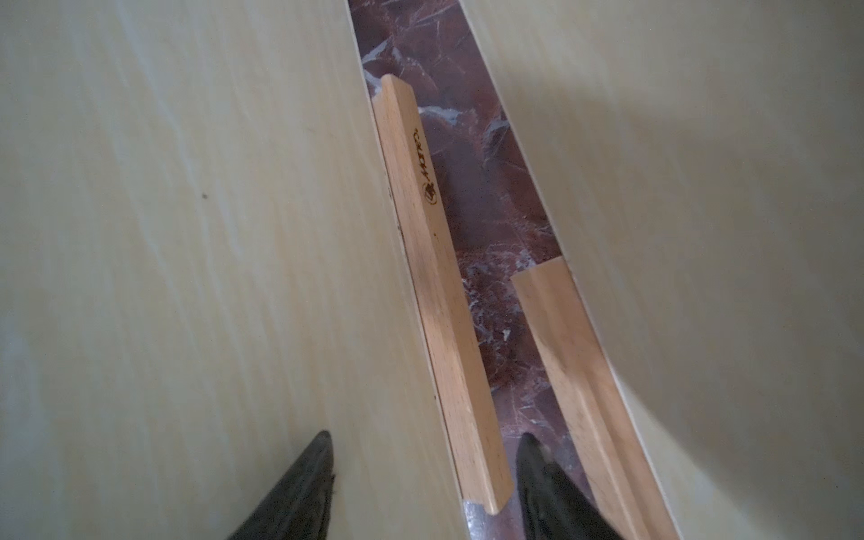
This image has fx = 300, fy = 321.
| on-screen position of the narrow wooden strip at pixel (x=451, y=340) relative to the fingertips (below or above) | above |
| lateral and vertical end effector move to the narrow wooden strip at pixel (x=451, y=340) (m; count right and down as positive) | [+0.012, -0.005] |
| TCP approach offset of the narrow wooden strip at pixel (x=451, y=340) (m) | 0.043 |
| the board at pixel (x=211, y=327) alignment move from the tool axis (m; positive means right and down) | [-0.058, -0.039] |
